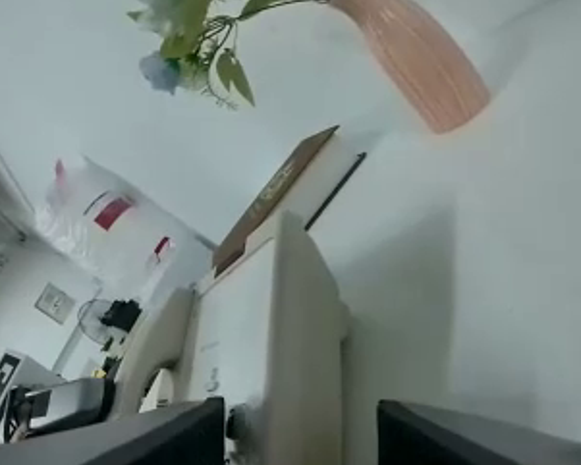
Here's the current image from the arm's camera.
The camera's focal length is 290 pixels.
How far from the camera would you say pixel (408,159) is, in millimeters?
Roughly 238 mm from the viewpoint.
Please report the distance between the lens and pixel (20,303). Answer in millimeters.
It's about 3673 mm away.
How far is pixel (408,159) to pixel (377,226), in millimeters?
I'd say 73 mm.
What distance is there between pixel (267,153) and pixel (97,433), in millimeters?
About 535 mm apart.
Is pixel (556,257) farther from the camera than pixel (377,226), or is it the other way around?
pixel (377,226)
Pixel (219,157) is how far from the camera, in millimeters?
627 mm.
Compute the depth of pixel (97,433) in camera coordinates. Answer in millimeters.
Looks like 62 mm.
